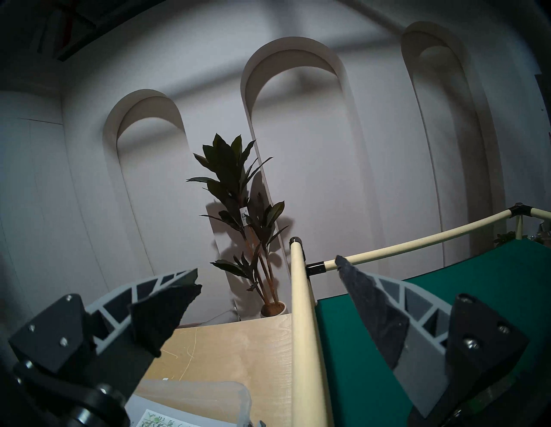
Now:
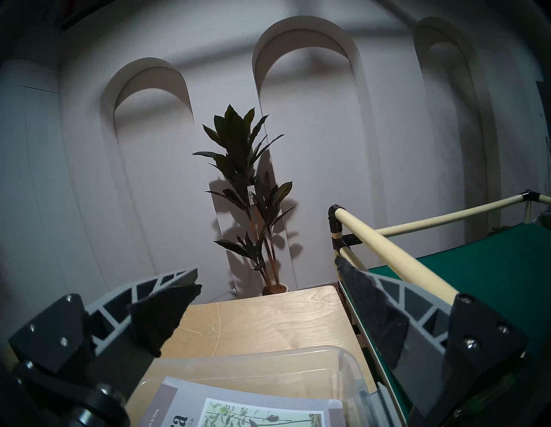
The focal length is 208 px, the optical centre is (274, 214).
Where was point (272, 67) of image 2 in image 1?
[262, 90]
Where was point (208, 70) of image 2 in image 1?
[200, 98]
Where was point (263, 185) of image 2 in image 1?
[257, 205]
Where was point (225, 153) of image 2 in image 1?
[216, 179]
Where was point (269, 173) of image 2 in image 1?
[261, 194]
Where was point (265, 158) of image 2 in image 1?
[258, 179]
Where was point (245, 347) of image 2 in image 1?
[210, 371]
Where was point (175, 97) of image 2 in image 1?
[172, 124]
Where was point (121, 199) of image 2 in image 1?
[125, 223]
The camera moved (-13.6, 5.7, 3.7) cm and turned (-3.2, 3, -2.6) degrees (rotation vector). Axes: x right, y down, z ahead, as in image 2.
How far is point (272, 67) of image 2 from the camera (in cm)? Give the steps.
In image 1: (262, 90)
Lens distortion: too large to triangulate
Depth ≈ 173.5 cm
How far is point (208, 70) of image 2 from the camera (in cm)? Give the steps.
In image 1: (200, 98)
Lens distortion: too large to triangulate
Depth ≈ 153.7 cm
